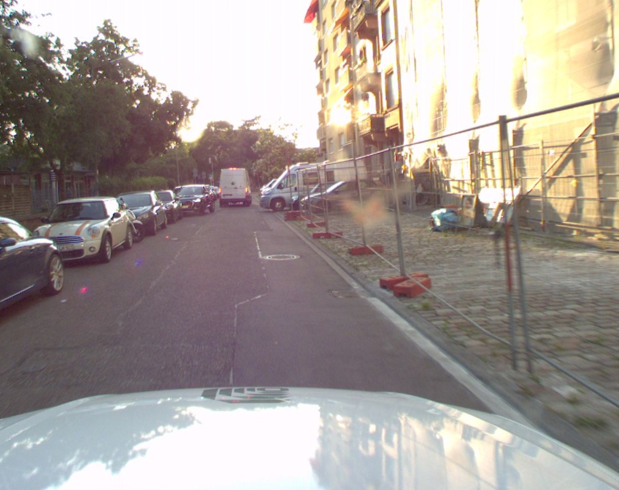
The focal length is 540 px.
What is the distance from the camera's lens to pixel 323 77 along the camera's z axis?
51.4 m

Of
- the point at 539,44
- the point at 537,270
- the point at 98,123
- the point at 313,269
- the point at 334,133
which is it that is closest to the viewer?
the point at 537,270

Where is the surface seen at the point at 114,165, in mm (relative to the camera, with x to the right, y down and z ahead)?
(-14289, -5658, 36912)

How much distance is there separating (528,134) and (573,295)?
7252 mm

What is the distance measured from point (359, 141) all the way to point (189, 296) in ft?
109

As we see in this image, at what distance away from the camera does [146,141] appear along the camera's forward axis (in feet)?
117

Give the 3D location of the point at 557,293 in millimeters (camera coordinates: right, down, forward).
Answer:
(2927, 547, 7077)

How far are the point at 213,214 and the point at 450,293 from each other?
72.5ft

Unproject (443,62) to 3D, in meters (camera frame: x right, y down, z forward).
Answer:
(4.47, -6.21, 18.63)

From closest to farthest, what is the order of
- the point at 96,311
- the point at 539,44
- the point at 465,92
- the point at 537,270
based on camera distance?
the point at 96,311 → the point at 537,270 → the point at 539,44 → the point at 465,92

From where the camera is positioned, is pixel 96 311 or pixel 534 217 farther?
pixel 534 217

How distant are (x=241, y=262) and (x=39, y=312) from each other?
465 cm

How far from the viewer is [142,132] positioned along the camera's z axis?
1302 inches

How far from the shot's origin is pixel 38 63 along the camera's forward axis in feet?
42.2

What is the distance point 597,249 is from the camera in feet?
33.2

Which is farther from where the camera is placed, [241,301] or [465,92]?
[465,92]

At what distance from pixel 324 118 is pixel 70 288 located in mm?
50719

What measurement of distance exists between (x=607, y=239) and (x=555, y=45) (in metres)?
4.43

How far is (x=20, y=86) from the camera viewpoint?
50.1 feet

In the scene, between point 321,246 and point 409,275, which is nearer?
point 409,275

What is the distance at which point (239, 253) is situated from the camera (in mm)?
12192

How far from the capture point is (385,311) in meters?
6.80

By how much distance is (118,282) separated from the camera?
8.75 m
